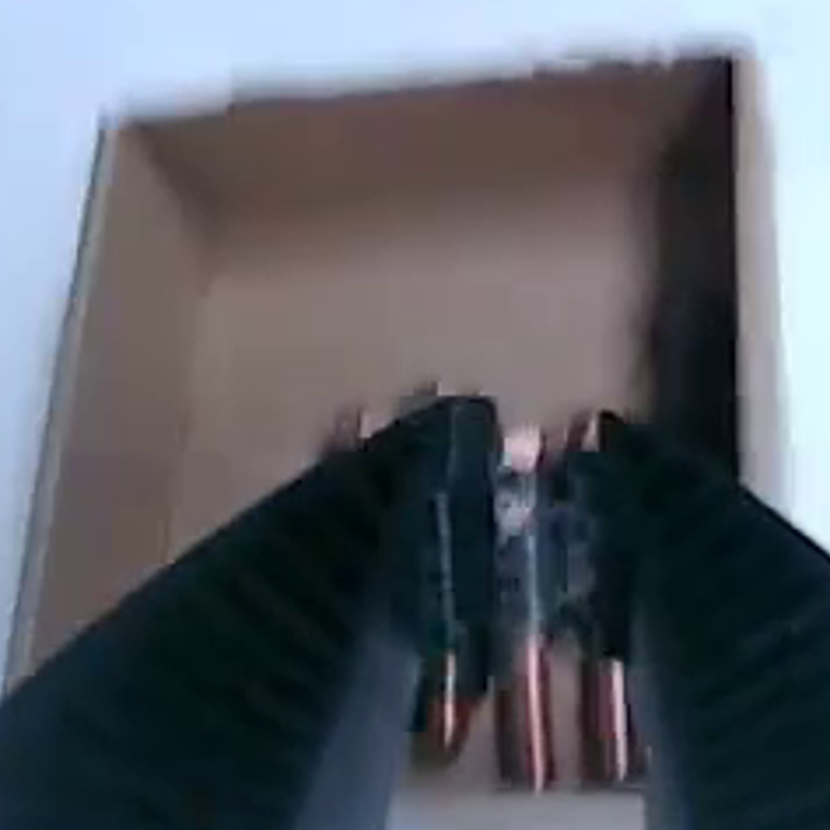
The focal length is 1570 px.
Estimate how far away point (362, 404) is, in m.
0.380
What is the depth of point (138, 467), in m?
0.367
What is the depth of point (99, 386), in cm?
35.3
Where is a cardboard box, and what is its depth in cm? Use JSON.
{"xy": [534, 243], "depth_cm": 39.0}
